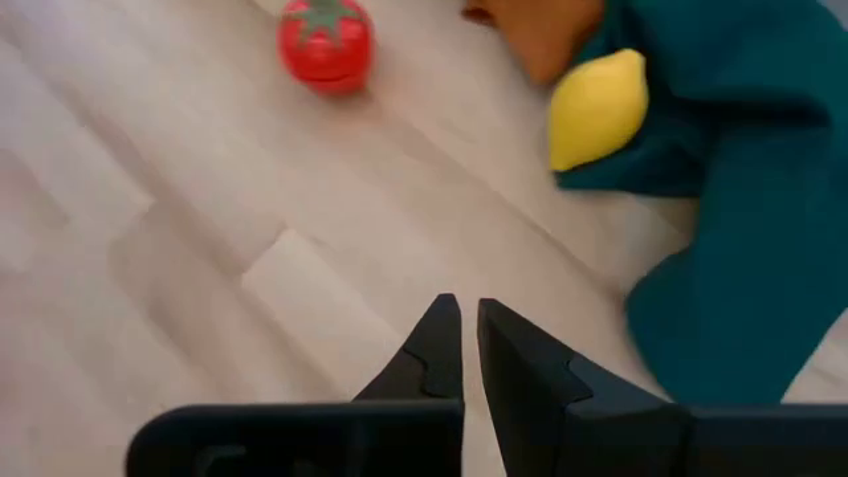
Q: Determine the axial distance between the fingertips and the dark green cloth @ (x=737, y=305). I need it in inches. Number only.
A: 2.9
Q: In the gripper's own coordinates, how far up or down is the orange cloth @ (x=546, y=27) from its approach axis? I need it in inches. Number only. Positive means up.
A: 3.3
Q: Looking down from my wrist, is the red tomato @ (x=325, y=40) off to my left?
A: yes
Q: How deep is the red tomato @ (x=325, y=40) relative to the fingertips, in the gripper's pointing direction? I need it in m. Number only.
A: 0.150
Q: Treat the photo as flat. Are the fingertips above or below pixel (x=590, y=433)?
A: above
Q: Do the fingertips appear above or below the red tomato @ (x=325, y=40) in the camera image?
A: below
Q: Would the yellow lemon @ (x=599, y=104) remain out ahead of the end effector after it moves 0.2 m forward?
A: no
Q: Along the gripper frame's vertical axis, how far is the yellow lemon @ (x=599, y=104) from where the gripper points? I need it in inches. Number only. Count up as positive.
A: 1.8
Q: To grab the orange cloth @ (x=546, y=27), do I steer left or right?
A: right
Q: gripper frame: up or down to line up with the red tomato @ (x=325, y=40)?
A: up
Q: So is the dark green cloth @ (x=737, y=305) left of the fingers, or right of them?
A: right
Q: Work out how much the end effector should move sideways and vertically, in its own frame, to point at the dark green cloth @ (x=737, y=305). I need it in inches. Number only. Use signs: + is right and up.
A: [5.1, -1.5]
